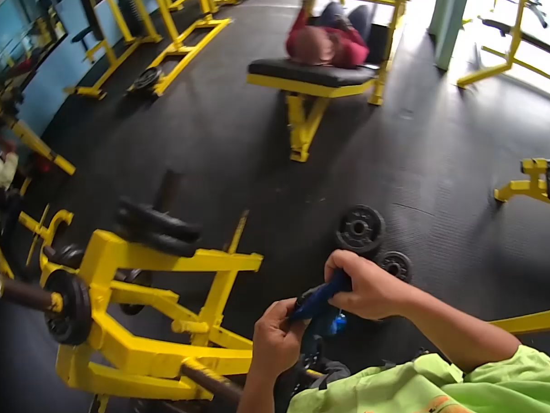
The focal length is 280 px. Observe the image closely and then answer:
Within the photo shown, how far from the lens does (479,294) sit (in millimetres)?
1200

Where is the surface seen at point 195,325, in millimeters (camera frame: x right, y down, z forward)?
(-317, 444, 963)

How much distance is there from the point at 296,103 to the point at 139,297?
44.81 inches

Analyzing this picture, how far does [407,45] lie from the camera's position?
195.8 centimetres

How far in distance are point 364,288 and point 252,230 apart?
135.7 cm

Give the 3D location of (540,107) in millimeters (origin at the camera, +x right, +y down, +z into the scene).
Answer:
(2049, -774, 1351)

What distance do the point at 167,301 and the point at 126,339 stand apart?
2.211 ft

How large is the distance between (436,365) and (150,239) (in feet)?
2.021

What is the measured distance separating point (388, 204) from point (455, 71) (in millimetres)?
1379

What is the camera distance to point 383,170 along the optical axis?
153.3 centimetres

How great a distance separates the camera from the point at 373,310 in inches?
12.08

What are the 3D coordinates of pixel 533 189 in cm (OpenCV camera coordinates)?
(137.9, -7.0, 103.7)

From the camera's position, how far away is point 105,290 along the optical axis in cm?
50.3

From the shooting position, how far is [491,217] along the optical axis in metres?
1.280

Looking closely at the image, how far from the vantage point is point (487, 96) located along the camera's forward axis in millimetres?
1538

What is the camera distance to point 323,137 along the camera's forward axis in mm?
1672

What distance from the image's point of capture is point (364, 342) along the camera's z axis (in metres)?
1.815
